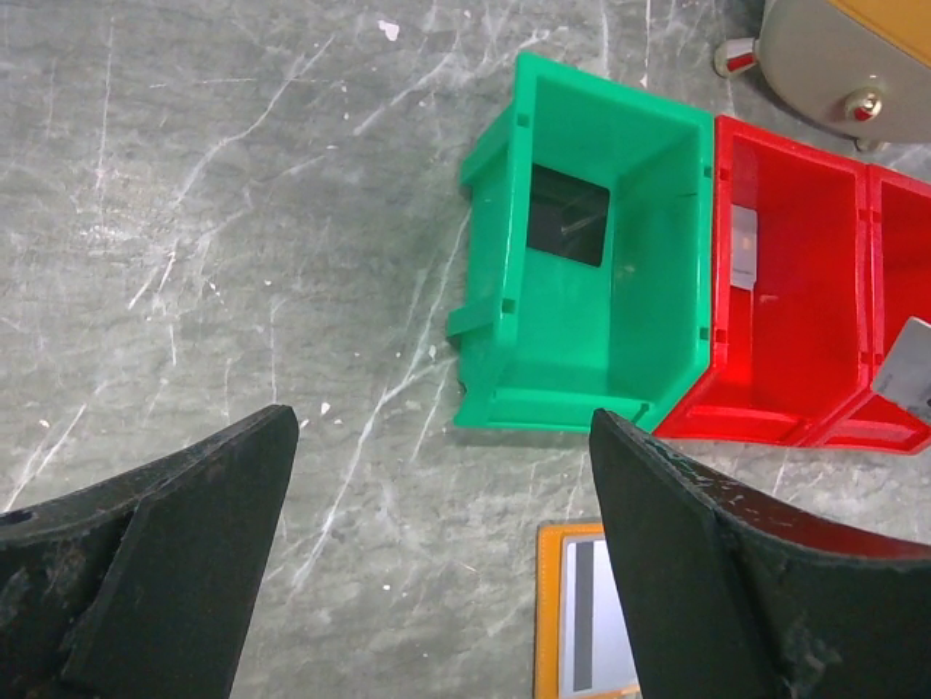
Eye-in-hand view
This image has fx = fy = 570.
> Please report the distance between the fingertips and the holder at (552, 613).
233 mm
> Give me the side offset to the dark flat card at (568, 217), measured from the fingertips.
right by 61 mm
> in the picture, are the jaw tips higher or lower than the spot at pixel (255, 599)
higher
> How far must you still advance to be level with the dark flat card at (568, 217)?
215 mm
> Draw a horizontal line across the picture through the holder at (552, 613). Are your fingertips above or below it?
above
